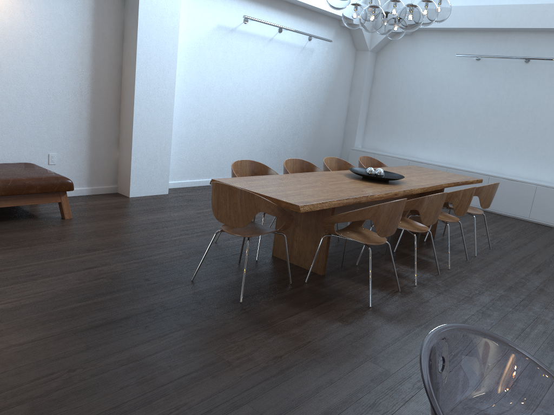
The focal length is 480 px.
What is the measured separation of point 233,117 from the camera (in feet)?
24.9

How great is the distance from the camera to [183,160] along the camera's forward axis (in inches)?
278

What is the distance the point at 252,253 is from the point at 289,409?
2326 millimetres

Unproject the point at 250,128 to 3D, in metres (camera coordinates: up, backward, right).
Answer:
(1.31, -7.94, -0.43)

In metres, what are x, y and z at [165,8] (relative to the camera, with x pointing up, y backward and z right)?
(2.45, -5.91, -1.37)

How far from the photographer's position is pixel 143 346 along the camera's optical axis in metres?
2.79

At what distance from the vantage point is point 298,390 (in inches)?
100

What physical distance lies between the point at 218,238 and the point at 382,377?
101 inches

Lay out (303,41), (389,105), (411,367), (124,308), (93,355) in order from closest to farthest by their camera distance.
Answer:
(93,355) → (411,367) → (124,308) → (303,41) → (389,105)

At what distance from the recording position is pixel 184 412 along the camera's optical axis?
7.45 feet

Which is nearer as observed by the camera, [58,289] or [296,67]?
[58,289]

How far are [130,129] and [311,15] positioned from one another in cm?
418

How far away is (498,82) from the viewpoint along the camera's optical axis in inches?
325

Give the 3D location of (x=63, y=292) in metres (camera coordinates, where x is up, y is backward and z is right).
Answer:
(-0.59, -3.33, -1.48)

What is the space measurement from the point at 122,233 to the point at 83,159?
5.53 ft

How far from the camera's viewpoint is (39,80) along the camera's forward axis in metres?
5.30

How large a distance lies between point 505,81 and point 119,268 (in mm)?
7219

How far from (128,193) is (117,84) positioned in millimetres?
1382

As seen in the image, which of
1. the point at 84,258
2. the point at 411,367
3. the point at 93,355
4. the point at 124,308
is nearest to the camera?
the point at 93,355

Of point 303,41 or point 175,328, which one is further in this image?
point 303,41

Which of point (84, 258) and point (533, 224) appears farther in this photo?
point (533, 224)

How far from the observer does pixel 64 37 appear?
5.39 m

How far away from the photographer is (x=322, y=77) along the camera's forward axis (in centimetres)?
904
